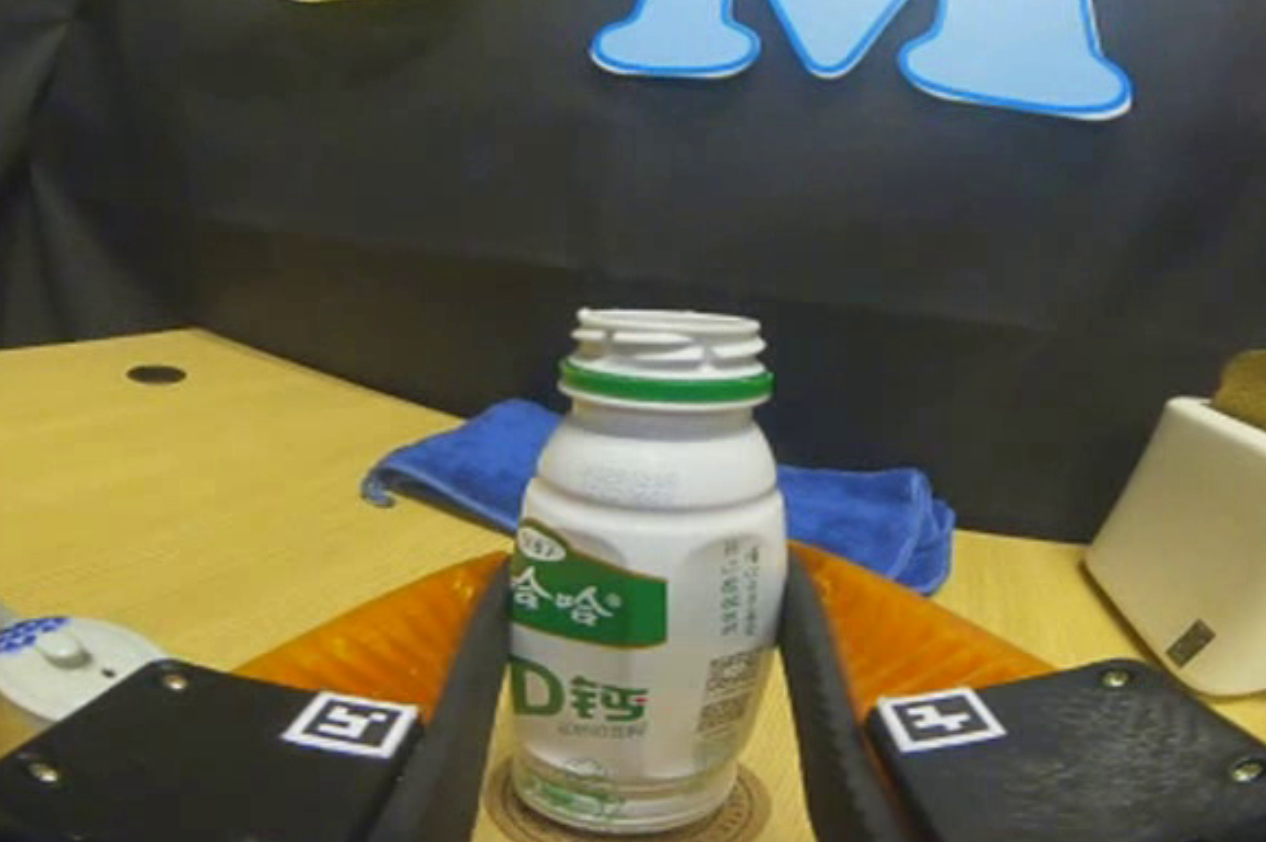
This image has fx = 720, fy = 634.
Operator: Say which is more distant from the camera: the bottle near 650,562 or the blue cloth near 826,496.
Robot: The blue cloth sits farther back.
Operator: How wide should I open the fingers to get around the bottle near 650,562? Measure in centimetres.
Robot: It measures about 5.0 centimetres.
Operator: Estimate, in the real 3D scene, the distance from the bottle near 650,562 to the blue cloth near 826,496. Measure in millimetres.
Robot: 350 millimetres or so.
